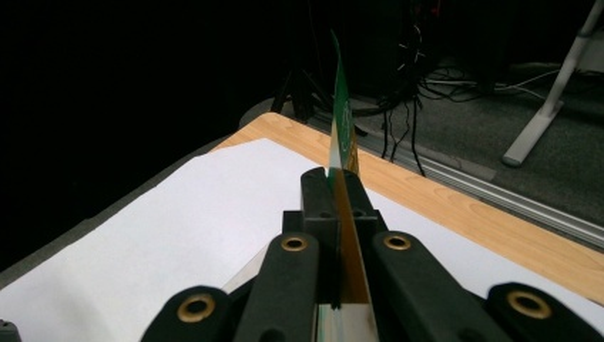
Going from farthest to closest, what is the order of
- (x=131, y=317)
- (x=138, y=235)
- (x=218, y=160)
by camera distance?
1. (x=218, y=160)
2. (x=138, y=235)
3. (x=131, y=317)

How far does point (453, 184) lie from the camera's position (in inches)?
48.92

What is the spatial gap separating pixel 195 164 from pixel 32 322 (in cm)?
27.8

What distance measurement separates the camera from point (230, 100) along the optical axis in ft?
4.519

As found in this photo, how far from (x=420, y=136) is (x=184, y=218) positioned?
4.280 feet

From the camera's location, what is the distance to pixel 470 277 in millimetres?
320

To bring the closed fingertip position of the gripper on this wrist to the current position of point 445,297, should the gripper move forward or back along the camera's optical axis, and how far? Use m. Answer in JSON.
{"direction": "back", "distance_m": 0.058}

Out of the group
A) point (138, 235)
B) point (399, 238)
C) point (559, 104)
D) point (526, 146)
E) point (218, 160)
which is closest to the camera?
point (399, 238)

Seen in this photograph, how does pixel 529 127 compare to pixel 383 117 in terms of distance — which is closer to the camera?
pixel 529 127

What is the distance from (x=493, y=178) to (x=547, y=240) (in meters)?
1.020

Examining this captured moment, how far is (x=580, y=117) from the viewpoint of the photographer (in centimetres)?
142.7

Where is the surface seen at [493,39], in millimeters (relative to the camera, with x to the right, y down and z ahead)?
(867, -594, 1387)

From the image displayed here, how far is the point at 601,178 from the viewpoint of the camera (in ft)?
3.852

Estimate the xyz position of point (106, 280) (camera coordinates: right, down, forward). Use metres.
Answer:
(-0.242, 0.135, 0.380)

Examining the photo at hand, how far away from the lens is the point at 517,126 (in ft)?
4.736

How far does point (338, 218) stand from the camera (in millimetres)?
79

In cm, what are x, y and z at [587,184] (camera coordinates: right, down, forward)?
(108.4, 5.3, 116.5)

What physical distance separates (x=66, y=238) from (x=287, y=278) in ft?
4.425

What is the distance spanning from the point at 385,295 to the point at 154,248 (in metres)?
0.408

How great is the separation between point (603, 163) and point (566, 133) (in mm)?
199

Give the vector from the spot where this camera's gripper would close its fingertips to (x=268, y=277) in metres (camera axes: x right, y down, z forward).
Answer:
(-0.015, 0.014, -0.053)

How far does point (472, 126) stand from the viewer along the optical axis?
58.56 inches

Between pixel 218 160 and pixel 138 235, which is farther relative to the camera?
pixel 218 160

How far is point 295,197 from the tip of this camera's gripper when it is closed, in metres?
0.325

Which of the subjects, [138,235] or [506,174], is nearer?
[138,235]

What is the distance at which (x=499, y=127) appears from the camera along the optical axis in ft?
4.778

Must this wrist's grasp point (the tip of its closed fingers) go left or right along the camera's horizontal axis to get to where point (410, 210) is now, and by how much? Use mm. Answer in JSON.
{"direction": "right", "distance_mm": 129}
